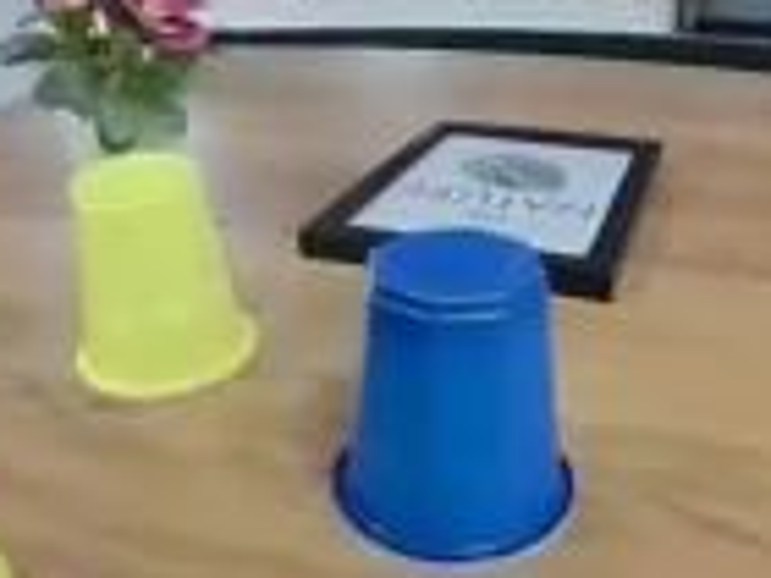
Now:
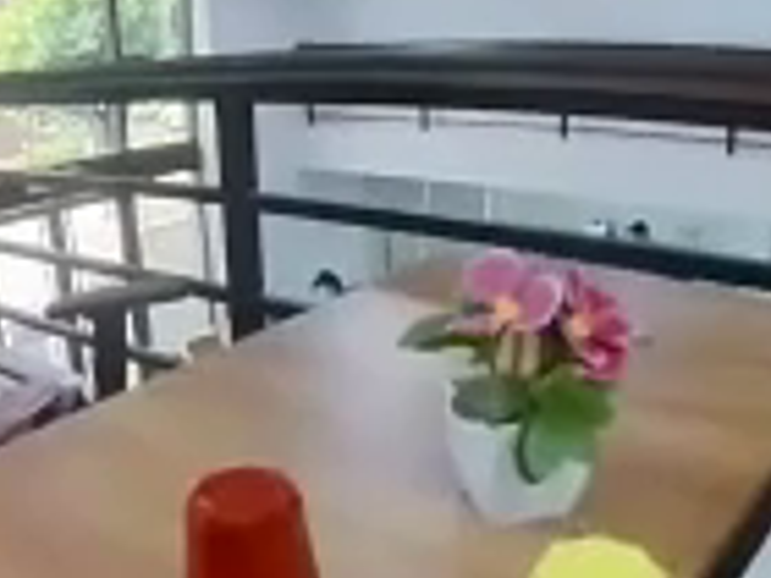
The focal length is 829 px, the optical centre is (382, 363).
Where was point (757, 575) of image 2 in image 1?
[362, 219]
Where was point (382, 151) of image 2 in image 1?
hidden
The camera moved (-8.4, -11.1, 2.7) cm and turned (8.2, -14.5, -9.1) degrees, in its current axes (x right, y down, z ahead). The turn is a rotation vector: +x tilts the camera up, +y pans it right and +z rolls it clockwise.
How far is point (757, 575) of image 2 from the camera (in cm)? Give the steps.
Match in image 1: (362, 219)
Lens distortion: too large to triangulate
Depth by eye ~ 38.3 cm
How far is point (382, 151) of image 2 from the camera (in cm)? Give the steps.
Match in image 1: hidden, so can't triangulate
Depth by eye ~ 688.3 cm
